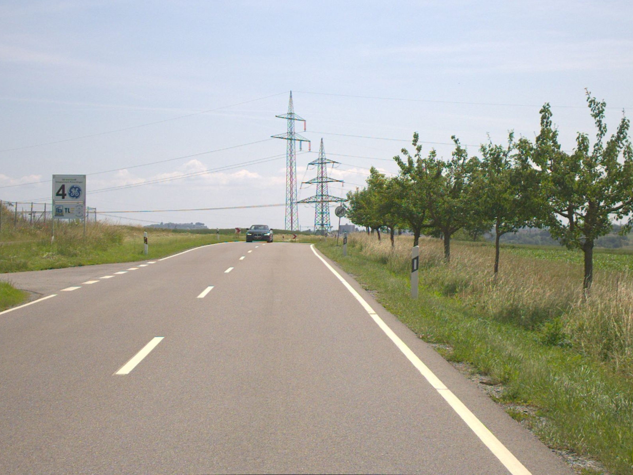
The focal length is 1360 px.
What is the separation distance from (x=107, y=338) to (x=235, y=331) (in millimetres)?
1795

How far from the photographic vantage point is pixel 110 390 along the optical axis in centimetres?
1201

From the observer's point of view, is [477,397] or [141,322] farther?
[141,322]

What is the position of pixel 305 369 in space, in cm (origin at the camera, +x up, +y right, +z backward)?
(-134, -11, -1392)

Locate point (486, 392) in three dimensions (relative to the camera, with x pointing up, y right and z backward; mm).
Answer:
(-1403, 1558, -12434)

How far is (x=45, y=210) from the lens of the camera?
75241 mm

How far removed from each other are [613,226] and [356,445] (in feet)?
49.5

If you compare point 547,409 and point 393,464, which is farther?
point 547,409

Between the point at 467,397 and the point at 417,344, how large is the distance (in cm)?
490

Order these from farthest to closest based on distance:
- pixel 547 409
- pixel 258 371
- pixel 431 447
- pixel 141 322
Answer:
pixel 141 322, pixel 258 371, pixel 547 409, pixel 431 447

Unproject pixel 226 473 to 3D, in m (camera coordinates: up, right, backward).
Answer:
(-1.40, -0.54, -8.08)

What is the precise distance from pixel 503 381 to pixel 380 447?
427 cm

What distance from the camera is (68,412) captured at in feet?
34.6

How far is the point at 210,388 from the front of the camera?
482 inches

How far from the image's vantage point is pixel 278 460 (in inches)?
339

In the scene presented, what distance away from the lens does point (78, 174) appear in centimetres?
5366

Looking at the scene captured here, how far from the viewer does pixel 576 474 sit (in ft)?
27.7

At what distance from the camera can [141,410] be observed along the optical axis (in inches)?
423

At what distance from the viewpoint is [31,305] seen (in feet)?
79.9

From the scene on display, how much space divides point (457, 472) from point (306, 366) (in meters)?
6.02

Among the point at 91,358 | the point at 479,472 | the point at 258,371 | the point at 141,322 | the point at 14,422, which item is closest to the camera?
the point at 479,472

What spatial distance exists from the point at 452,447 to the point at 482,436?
0.59 m
